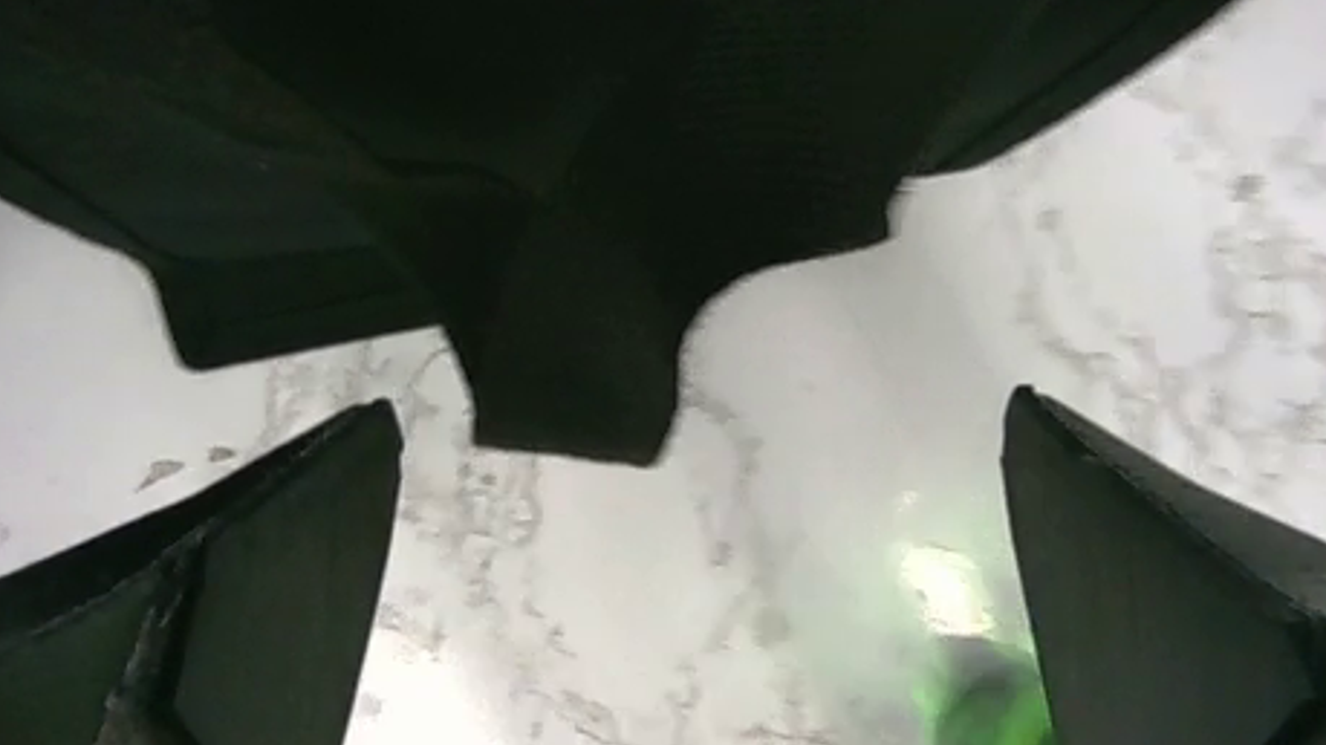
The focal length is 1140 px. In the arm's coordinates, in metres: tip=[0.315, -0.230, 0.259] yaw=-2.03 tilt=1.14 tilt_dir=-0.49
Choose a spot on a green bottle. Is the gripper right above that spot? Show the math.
Green bottle: pixel (992, 723)
Where the gripper would land: (660, 528)
Gap right in the picture: about 0.098 m
Gap up in the picture: about -0.060 m
Picture right, in the arm's axes = (cos(yaw), sin(yaw)) = (cos(-2.03), sin(-2.03)) = (-0.443, -0.896)
Picture up, in the arm's axes = (-sin(yaw), cos(yaw)) = (0.896, -0.443)
Move = gap right * picture right + gap up * picture up = 0.098 * (-0.443, -0.896) + (-0.060) * (0.896, -0.443) = (-0.097, -0.061) m
New position = tip + move = (0.315, -0.230) + (-0.097, -0.061) = (0.218, -0.291) m
Distance to move = sqrt((-0.097)^2 + (-0.061)^2) = 0.115 m
Lined up (within 0.02 m)? 0.115 >= 0.02, so no
